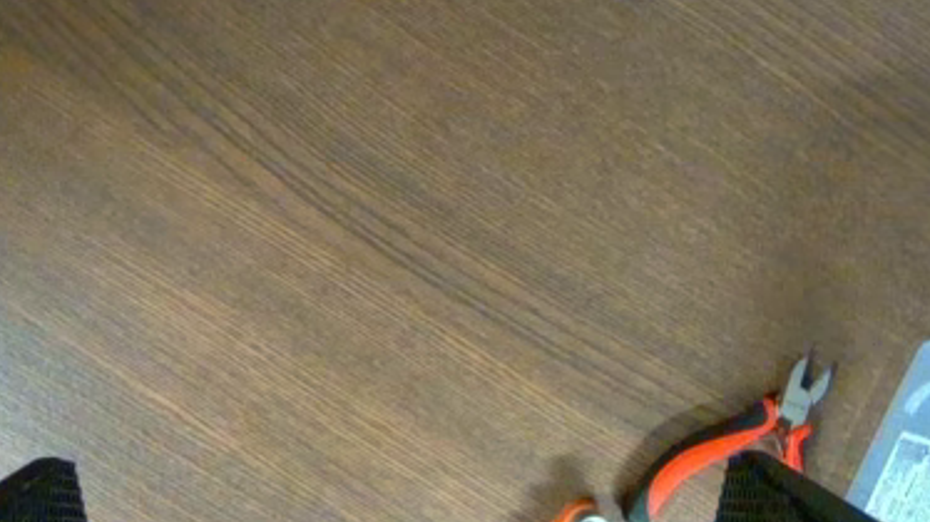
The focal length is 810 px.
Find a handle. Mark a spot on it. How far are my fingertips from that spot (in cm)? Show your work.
Where the fingertips would meet: pixel (400, 498), depth: about 9.5 cm
Handle: pixel (707, 446), depth: about 35.4 cm
Forward = object depth - fingertip depth = 35.4 - 9.5 = 25.9 cm
Right of the fingertips: about 13.2 cm
Down from the fingertips: about 6.9 cm
Total distance = sqrt(forward^2 + right^2 + down^2) = sqrt(25.9^2 + 13.2^2 + 6.9^2) = 29.9 cm
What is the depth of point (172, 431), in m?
0.36
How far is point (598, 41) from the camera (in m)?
0.38
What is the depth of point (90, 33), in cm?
36.9
